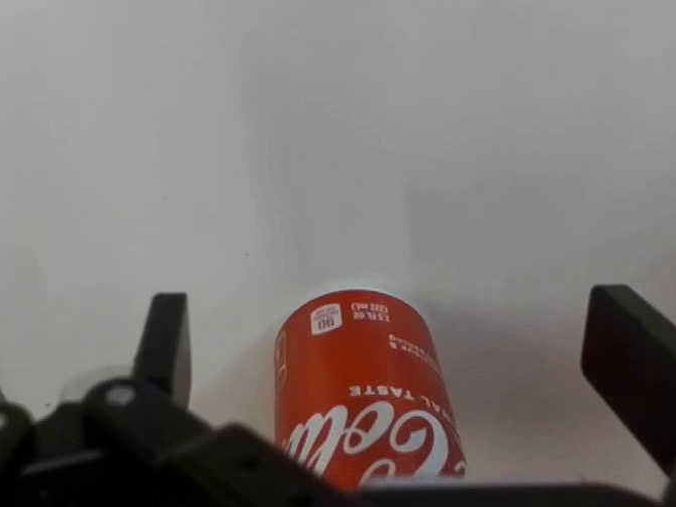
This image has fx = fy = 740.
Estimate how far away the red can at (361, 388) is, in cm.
23.8
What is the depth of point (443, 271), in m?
0.259
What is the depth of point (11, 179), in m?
0.239
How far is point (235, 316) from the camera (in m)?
0.272
